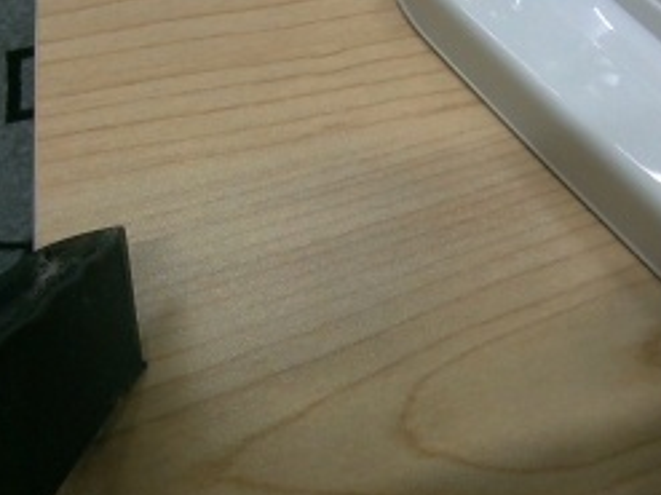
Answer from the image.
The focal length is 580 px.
What distance separates pixel (207, 121) from the camera? (in cm) Digits only. -> 12
What distance separates pixel (627, 349) from the camera? (in cm) Digits only. -> 10
What distance separates pixel (512, 365) from the camera? (in cm) Digits only. -> 10
